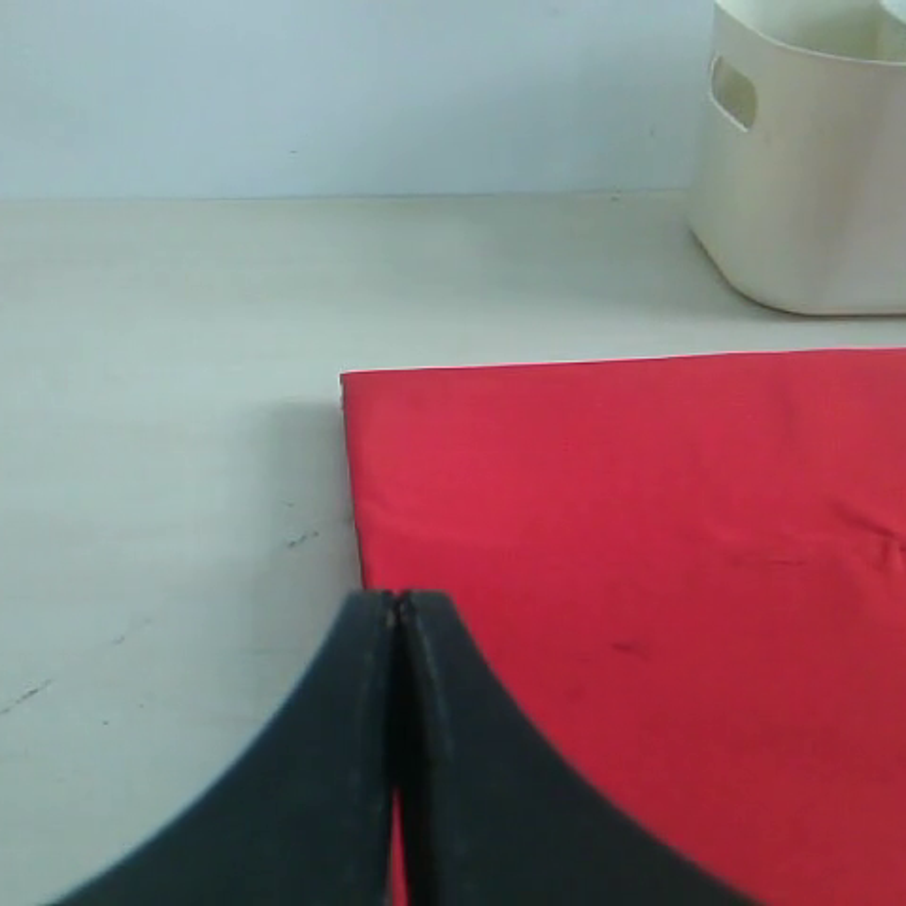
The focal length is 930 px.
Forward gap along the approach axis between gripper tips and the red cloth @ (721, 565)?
201 mm
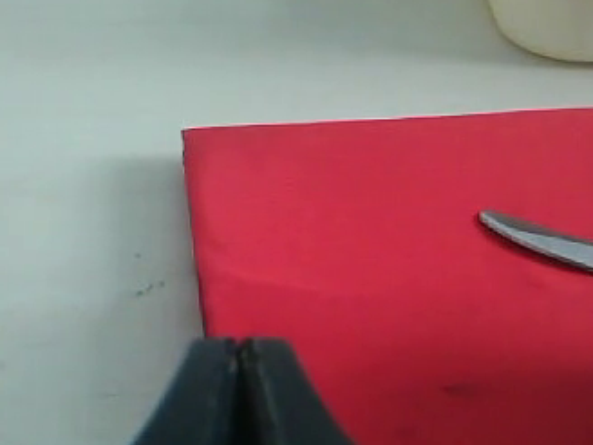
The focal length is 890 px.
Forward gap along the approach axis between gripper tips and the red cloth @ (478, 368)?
176 mm
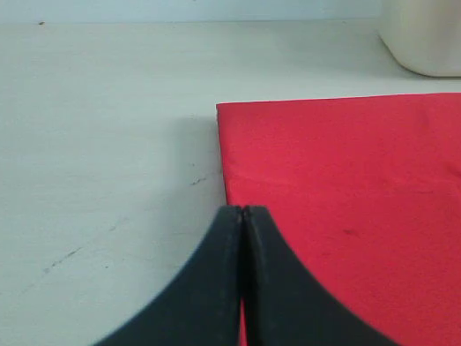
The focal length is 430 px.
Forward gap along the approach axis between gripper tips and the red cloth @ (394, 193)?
201 mm
